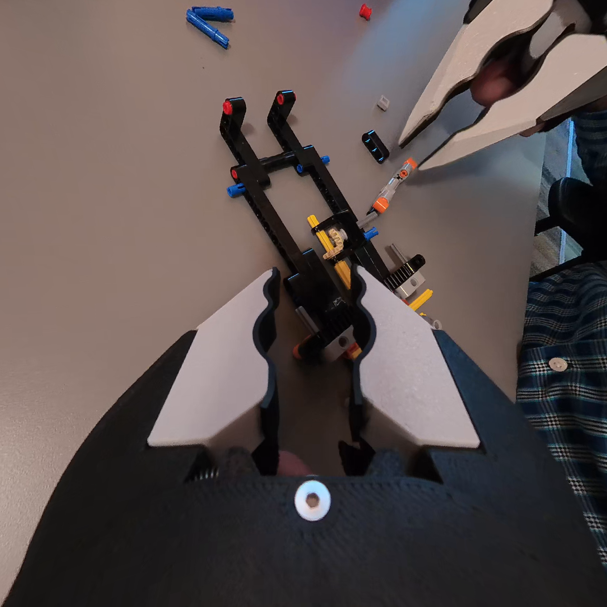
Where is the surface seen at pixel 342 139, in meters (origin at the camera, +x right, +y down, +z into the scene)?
(0.028, -0.114, 0.199)

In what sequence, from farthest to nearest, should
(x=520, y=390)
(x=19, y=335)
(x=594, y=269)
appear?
(x=594, y=269)
(x=520, y=390)
(x=19, y=335)

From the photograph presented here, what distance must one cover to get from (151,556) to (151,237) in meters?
0.121

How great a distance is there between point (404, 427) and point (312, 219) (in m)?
0.126

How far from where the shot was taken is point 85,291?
12.0 cm

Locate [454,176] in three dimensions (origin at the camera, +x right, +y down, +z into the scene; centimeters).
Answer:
(13.4, -11.2, 24.8)

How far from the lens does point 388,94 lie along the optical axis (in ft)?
0.763

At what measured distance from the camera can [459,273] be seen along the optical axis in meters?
0.223

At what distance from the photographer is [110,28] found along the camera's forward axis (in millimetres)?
146

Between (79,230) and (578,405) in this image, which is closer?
(79,230)

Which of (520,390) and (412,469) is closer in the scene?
(412,469)

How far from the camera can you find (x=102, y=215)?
5.02 inches

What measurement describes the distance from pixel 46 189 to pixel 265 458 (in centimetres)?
14.6

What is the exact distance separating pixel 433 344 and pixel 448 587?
5.6 centimetres

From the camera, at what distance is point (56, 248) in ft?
0.389

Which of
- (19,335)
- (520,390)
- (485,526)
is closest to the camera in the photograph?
(485,526)

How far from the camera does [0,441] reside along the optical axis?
101mm

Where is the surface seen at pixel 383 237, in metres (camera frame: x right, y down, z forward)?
(0.056, -0.046, 0.196)

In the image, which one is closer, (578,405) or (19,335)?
(19,335)

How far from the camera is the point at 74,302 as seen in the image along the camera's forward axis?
0.117m

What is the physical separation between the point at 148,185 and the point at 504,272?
0.278 meters

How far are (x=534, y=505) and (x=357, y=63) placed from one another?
284mm

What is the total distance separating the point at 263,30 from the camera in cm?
18.9
